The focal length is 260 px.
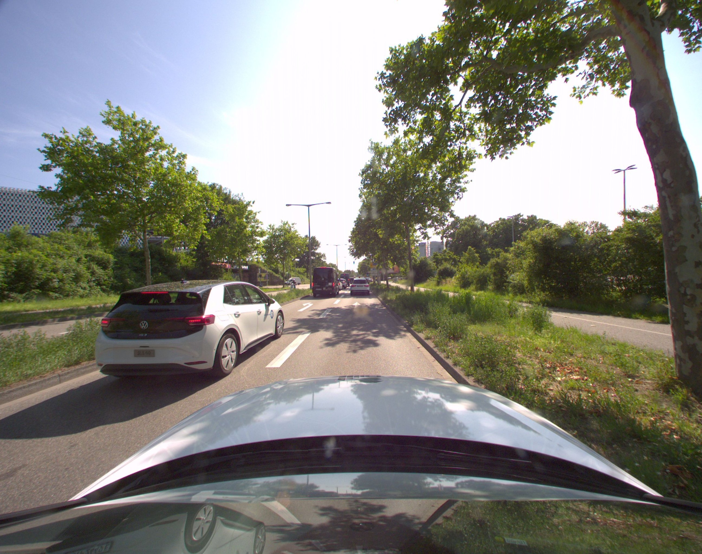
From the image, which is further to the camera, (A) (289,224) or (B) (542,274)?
(A) (289,224)

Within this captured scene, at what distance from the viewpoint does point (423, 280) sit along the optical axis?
1923 inches

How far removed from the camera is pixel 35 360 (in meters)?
4.26

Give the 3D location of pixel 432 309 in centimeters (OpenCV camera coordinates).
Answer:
(215, 94, 732)

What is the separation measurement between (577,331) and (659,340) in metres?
1.41

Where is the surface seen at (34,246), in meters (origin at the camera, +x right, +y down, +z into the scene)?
(-30.16, -2.70, 24.63)

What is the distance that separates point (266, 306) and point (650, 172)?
259 inches

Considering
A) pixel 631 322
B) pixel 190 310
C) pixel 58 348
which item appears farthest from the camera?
pixel 631 322

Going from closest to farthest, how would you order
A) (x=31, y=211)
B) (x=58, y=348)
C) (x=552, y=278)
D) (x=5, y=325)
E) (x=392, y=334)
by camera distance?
(x=58, y=348), (x=392, y=334), (x=5, y=325), (x=552, y=278), (x=31, y=211)

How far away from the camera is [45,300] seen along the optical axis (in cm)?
2033

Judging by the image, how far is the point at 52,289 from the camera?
2110 cm

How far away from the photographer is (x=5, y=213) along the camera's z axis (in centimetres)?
7234

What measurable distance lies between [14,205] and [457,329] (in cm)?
12041

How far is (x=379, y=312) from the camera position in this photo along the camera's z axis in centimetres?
1192

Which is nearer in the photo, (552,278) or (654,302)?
(654,302)

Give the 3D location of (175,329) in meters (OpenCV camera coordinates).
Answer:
(-2.36, 0.70, 3.42)

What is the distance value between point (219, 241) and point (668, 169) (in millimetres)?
32773

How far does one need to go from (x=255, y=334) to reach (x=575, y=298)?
14.7 m

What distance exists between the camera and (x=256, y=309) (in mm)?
5539

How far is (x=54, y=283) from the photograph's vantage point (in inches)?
831

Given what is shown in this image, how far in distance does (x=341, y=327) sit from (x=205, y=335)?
16.8ft

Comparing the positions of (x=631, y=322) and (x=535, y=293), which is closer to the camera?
(x=631, y=322)

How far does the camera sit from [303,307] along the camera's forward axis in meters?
14.6
